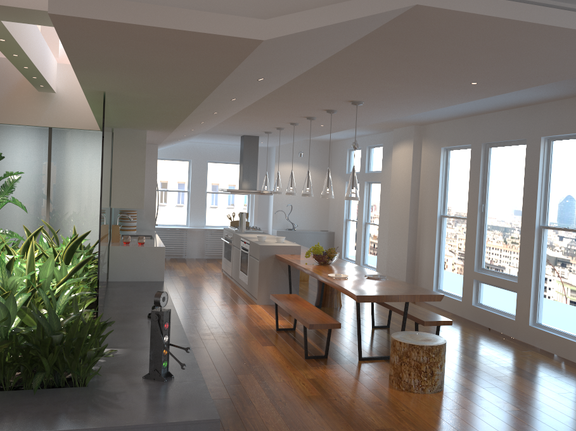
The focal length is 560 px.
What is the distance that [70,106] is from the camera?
7.28 m

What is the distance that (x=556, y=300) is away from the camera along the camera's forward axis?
6.06 metres

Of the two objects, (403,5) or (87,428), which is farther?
(87,428)

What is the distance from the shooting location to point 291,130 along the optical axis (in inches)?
339

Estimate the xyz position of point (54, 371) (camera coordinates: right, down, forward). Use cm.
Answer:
(-143, 96, 347)

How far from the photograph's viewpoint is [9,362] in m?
3.32

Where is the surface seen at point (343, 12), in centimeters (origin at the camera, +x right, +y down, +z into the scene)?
(25, -93, 256)

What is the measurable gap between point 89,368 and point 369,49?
103 inches

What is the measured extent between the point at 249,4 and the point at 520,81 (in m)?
2.59

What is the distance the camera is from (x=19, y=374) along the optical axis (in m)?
3.63

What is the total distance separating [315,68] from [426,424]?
2694 mm

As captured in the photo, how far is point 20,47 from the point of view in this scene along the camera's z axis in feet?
15.5

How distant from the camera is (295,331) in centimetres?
639

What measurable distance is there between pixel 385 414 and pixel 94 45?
3155mm

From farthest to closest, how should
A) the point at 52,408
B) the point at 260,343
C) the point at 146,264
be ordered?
1. the point at 146,264
2. the point at 260,343
3. the point at 52,408

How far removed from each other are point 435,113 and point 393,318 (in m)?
2.75

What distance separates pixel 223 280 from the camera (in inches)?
382

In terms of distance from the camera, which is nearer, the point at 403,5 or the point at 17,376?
the point at 403,5

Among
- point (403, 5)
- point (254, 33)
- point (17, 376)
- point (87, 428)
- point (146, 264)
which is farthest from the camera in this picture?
point (146, 264)

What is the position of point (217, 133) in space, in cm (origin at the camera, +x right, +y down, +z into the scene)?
(-124, -143, 984)

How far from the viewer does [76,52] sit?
2.87 m

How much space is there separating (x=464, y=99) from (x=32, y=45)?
4084mm

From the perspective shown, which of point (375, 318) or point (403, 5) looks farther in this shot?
point (375, 318)
